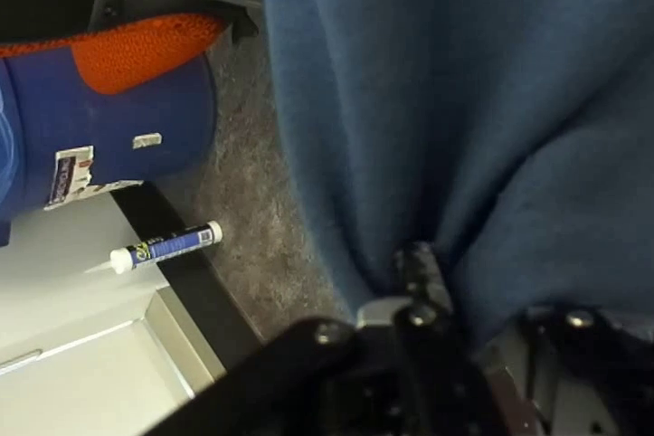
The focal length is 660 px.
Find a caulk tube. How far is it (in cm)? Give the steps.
Position in the image: (157, 249)
Edges: (110, 264), (221, 230)
Apparent size = √((221 - 110)² + (264 - 230)²) = 116 px
True size ≈ 30.0 cm
Depth = focal length × true size / apparent size = 660 × 30.0 / 116 = 170.7 cm
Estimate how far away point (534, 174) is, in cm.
14.6
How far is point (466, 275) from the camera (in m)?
0.156
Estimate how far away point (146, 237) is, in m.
1.818
